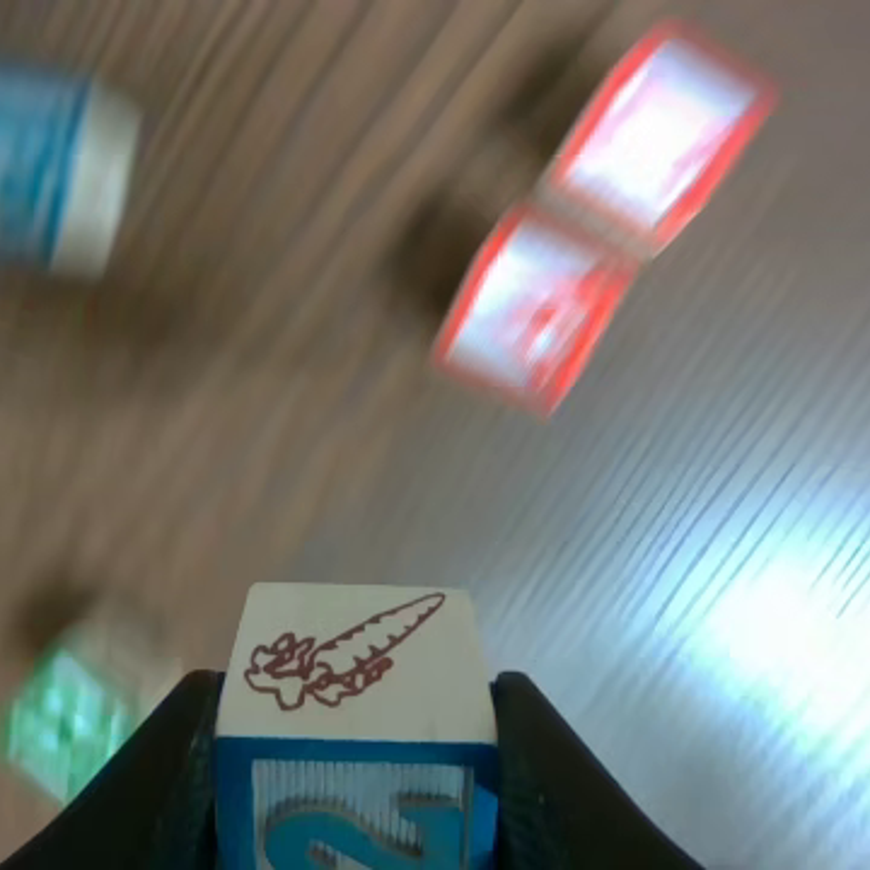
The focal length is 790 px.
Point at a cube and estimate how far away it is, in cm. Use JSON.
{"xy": [356, 747], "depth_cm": 7.8}
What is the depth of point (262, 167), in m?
0.20
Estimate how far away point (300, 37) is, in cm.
19.1
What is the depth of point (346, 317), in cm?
20.0
